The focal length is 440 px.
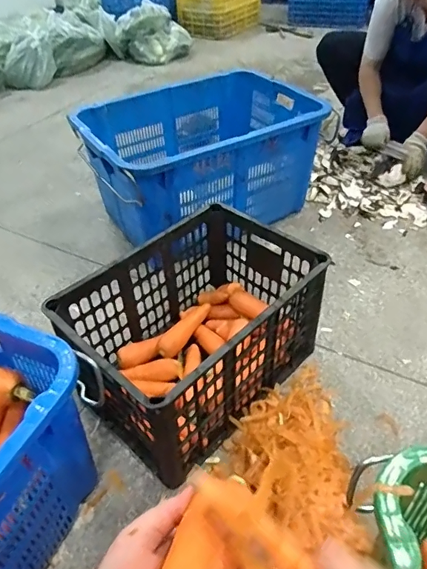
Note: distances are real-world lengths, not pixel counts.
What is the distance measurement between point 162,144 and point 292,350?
3.081 feet

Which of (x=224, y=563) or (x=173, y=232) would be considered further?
(x=173, y=232)

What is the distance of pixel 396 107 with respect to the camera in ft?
5.393

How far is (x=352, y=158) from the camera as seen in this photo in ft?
5.881

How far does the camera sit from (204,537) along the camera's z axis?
25.9 centimetres

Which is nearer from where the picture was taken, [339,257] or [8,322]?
[8,322]

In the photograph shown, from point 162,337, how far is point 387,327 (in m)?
0.581

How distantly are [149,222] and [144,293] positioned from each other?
25.9cm

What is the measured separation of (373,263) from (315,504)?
0.807 m

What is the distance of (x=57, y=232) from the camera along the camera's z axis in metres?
1.534

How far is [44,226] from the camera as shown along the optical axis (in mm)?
1541

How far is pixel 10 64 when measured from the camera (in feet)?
8.017

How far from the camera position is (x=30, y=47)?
2403 millimetres

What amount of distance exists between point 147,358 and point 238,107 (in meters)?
1.043

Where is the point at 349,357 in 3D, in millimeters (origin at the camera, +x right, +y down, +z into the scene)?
(333, 179, 1081)

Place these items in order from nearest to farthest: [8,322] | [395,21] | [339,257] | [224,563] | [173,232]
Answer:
1. [224,563]
2. [8,322]
3. [173,232]
4. [339,257]
5. [395,21]

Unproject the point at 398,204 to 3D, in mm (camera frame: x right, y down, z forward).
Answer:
(648, -279, 1547)

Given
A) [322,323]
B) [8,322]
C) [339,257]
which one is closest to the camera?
[8,322]

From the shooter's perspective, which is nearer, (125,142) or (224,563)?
(224,563)

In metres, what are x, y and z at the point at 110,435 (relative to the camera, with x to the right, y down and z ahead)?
(-0.222, 0.324, 0.950)

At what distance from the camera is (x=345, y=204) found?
1562 millimetres

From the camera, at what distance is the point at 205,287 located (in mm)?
1191

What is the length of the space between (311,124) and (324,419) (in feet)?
2.751
